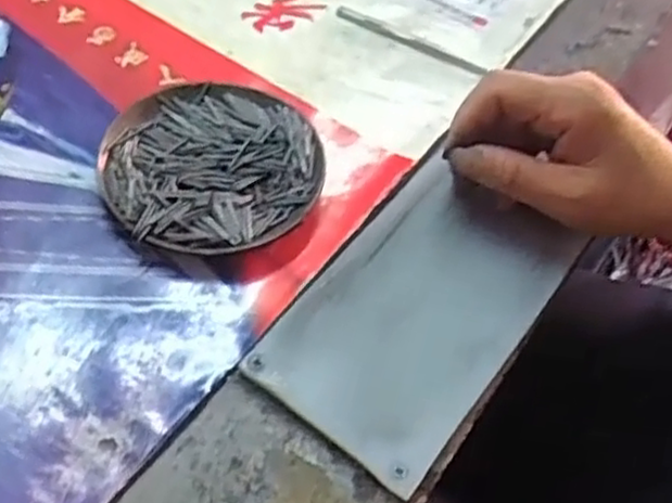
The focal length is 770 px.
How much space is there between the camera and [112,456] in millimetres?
322

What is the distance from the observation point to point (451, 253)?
15.75 inches

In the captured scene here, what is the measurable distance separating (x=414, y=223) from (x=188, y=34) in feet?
0.644

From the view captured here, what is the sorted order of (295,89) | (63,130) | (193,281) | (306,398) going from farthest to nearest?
(295,89)
(63,130)
(193,281)
(306,398)

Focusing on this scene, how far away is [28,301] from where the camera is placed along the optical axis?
0.357m

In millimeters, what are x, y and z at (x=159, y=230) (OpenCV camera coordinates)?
(-87, -10, 373)

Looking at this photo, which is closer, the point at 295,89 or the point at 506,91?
the point at 506,91

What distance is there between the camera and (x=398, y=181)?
428 millimetres

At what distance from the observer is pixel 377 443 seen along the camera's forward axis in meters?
0.336

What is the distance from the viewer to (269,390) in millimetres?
349

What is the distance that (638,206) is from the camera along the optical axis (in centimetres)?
38.3

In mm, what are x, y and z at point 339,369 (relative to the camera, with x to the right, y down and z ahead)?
(1, 54, 353)

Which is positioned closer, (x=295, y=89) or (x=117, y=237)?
(x=117, y=237)

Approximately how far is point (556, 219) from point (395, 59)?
15.9 cm

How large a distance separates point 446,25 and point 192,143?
192mm

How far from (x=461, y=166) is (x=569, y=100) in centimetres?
5.6

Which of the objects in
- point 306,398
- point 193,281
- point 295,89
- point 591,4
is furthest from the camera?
point 591,4

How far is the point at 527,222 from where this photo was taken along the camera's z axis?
40.4cm

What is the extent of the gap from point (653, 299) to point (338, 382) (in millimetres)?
255

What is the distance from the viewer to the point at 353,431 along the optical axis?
1.109ft

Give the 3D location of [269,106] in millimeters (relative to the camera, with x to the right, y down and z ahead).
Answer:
(-38, -82, 435)

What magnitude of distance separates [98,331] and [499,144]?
214 mm

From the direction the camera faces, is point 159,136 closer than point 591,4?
Yes
